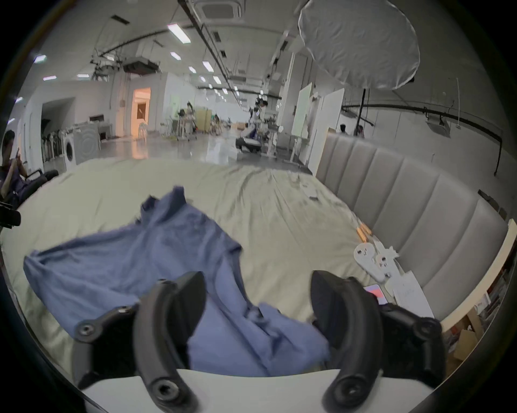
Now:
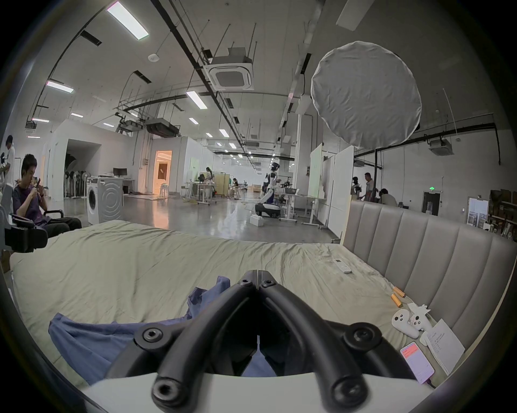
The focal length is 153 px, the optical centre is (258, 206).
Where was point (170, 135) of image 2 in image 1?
[148, 72]
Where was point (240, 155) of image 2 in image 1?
[225, 90]
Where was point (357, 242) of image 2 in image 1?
[329, 174]
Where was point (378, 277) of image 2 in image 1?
[346, 209]
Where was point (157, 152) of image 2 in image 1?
[134, 92]
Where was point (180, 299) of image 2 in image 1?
[136, 210]
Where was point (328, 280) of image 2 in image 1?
[290, 200]
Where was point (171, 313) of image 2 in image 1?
[124, 222]
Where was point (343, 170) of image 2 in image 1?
[330, 112]
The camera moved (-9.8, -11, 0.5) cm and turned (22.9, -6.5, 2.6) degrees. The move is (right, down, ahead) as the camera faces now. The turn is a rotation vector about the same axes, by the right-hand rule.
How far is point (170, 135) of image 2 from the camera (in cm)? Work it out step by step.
In image 1: (148, 72)
Lens distortion: too large to triangulate
Estimated depth ≈ 612.6 cm
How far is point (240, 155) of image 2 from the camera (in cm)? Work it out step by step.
In image 1: (225, 90)
Lens distortion: too large to triangulate
Estimated depth ≈ 726.2 cm
